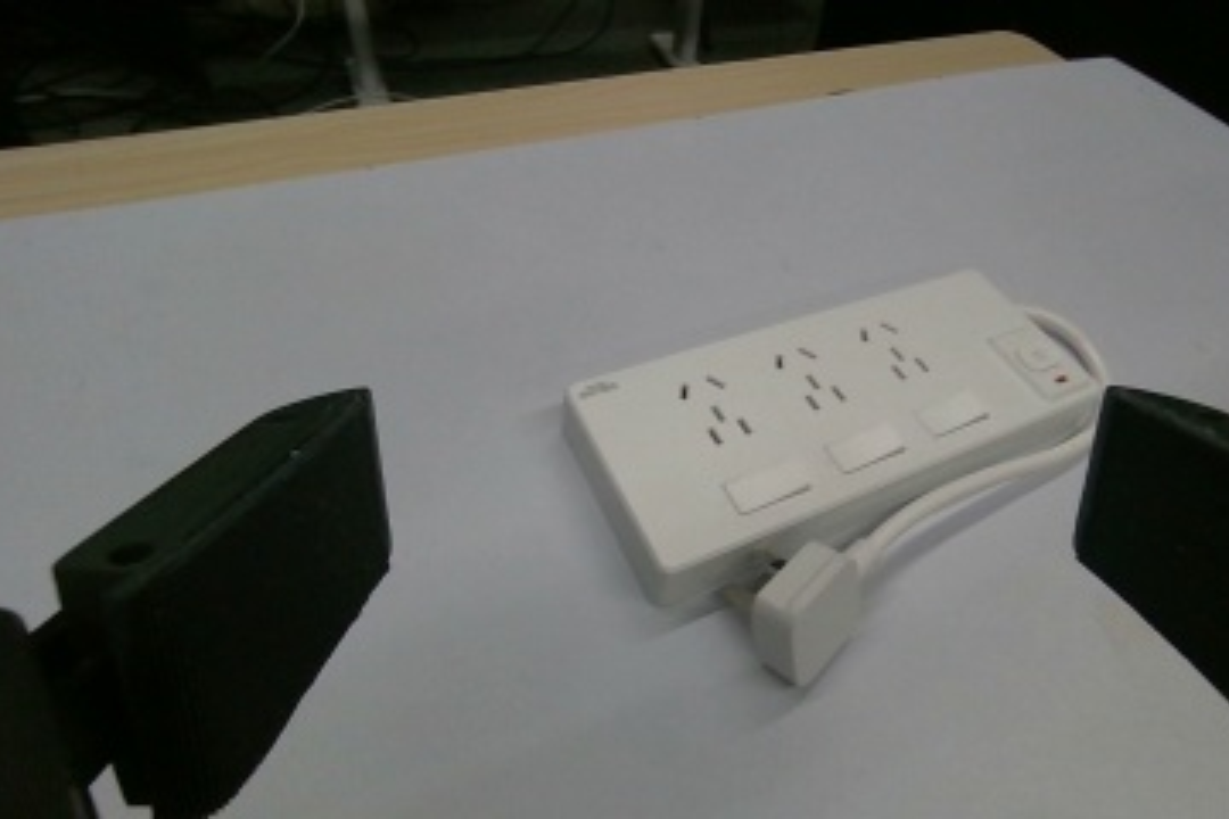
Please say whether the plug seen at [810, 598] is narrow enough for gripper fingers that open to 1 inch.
No.
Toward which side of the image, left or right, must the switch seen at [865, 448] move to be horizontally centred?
left
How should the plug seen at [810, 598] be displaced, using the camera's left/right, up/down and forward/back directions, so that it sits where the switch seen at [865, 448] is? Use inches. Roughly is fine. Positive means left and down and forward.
[-1, -2, 2]
